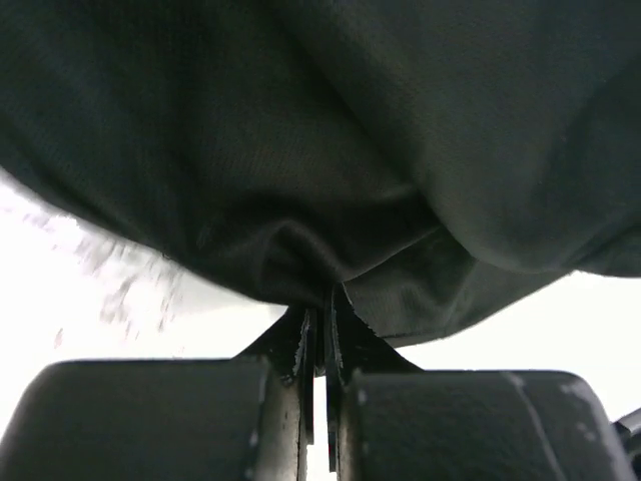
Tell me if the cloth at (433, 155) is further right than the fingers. Yep.
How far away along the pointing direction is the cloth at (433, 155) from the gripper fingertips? 2.6 cm ahead.
